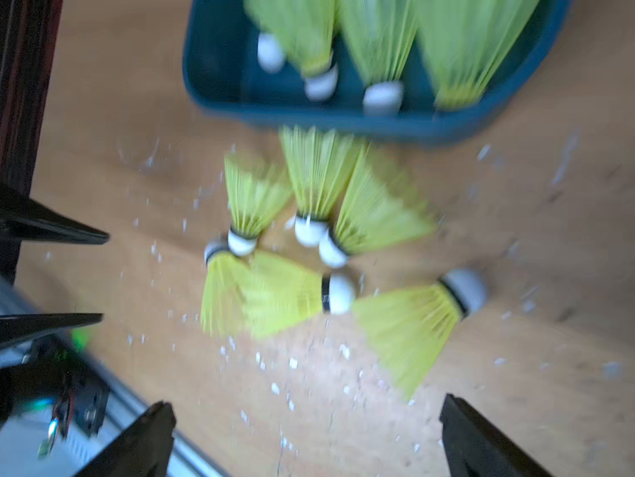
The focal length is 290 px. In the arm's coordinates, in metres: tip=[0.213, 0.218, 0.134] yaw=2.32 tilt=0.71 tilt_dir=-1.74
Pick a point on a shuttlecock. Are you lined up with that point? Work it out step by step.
Shuttlecock: pixel (319, 155)
Going straight down, the gripper lands at: (374, 349)
Offset right in the image ≈ -0.029 m
Offset up in the image ≈ 0.120 m
Image right, in the arm's axes = (cos(yaw), sin(yaw)) = (cos(2.32), sin(2.32)) = (-0.681, 0.732)
Image up, in the arm's axes = (-sin(yaw), cos(yaw)) = (-0.732, -0.681)
Move = offset right × image right + offset up × image up = -0.029 × (-0.681, 0.732) + 0.120 × (-0.732, -0.681) = (-0.068, -0.103) m
Target = tip + move = (0.213, 0.218) + (-0.068, -0.103) = (0.145, 0.115) m
Length of the move = √((-0.068)² + (-0.103)²) = 0.123 m
Lined up (within 0.02 m)? 0.123 ≥ 0.02, so no
